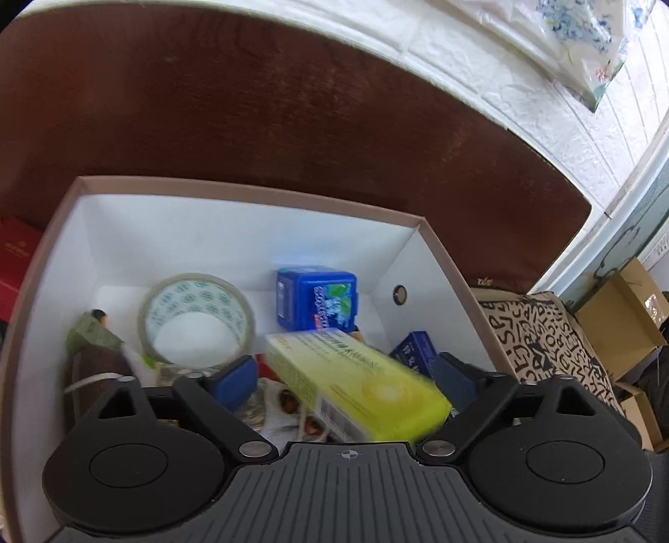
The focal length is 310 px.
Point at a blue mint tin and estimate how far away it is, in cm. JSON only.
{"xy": [316, 299], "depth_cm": 24.4}
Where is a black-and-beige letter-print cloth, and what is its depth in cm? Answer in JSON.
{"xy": [539, 334], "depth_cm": 47.3}
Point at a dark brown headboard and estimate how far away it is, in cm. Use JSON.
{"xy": [250, 109], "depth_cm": 17.7}
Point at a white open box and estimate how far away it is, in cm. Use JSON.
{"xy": [234, 233], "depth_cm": 23.3}
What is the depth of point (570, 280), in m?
0.706
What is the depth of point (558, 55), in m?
0.189
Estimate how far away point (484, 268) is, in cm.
43.9
